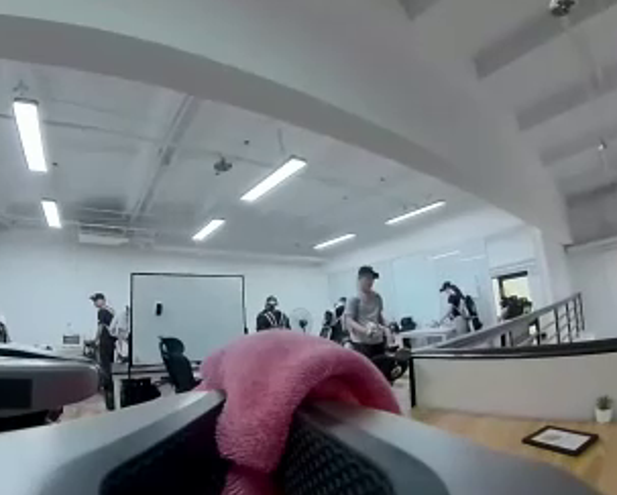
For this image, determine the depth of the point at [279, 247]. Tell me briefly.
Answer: The point at [279, 247] sits 6.76m from the camera.
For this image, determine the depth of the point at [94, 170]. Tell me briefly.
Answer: The point at [94, 170] sits 3.72m from the camera.
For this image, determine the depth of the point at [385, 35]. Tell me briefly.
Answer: The point at [385, 35] sits 2.02m from the camera.
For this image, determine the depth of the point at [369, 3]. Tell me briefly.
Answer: The point at [369, 3] sits 2.06m from the camera.
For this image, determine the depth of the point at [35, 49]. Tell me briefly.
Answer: The point at [35, 49] sits 0.74m from the camera.
